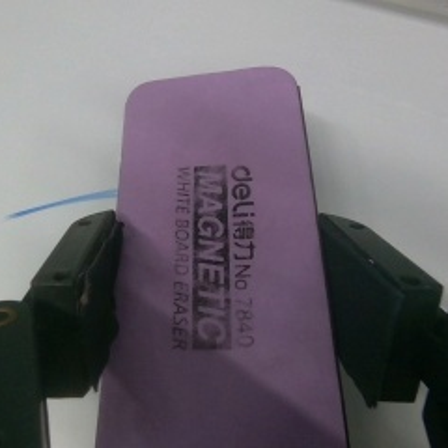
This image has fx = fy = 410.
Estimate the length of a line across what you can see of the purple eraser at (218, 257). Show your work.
True span ≈ 4.1 cm
Opposite edges: (122, 257), (320, 257)
Apparent span = 320 − 122 = 198 px
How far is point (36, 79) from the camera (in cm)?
17.3
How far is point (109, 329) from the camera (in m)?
0.08
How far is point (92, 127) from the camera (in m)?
0.16
